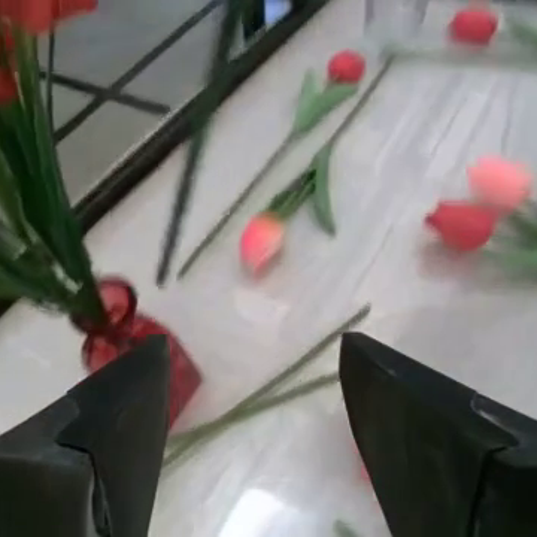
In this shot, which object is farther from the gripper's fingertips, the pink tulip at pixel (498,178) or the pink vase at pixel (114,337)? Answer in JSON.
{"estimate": "pink tulip"}
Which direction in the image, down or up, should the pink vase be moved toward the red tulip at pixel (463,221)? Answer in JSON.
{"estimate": "up"}
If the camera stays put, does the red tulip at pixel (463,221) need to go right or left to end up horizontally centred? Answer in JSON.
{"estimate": "left"}
